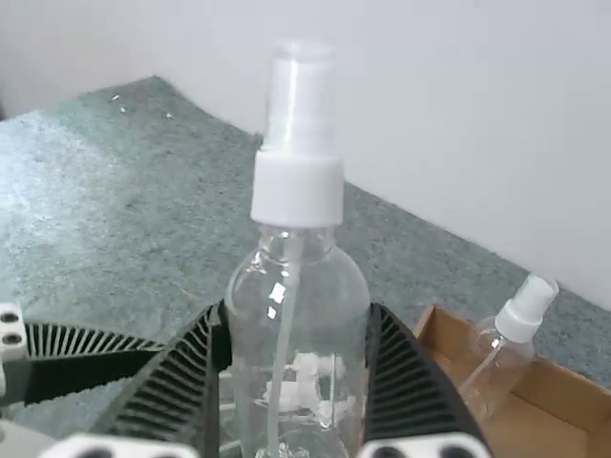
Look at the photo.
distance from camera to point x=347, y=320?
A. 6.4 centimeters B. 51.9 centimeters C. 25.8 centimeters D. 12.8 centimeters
D

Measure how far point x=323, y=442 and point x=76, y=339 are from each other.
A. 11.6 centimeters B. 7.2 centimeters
A

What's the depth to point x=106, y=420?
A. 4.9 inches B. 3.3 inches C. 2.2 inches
B

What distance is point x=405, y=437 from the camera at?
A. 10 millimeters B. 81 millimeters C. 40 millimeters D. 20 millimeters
B

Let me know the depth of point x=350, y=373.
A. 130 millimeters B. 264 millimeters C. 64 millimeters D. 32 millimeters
A

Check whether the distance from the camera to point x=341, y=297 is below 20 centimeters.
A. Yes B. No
A

